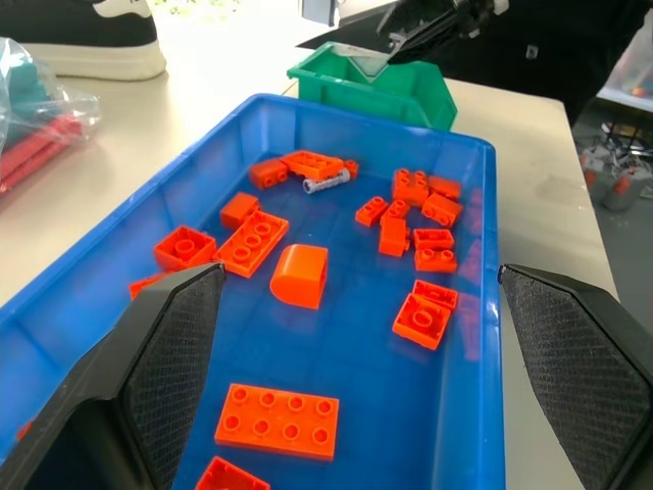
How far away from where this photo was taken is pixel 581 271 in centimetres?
32.8

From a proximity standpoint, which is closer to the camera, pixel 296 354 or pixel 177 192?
pixel 296 354

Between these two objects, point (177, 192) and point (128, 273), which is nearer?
point (128, 273)

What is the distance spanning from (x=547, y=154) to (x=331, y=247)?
1.108 ft

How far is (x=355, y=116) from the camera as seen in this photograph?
1.202 ft

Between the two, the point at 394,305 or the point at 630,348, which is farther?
the point at 394,305

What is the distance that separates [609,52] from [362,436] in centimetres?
87.4

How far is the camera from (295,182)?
37.3cm

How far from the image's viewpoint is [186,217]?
0.991ft

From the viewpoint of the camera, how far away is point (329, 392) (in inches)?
8.92

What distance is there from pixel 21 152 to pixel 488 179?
388mm

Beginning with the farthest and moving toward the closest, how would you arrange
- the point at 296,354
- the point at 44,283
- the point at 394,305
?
1. the point at 394,305
2. the point at 296,354
3. the point at 44,283

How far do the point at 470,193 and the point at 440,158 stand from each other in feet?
0.199

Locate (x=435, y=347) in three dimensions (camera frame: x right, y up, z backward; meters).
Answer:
(0.066, -0.058, -0.240)

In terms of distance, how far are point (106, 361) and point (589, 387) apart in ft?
0.261

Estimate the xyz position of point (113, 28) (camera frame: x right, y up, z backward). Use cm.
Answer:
(-26.3, 27.7, -49.0)

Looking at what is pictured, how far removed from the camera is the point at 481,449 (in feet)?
0.500

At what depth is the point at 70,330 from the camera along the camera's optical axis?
219 mm

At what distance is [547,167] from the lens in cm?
45.8

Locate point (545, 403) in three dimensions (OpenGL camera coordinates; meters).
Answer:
(0.045, -0.032, -0.082)

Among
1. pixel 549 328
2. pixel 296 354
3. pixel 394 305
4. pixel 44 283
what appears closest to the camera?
pixel 549 328

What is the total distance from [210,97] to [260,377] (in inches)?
16.26

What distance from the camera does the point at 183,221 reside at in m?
0.298
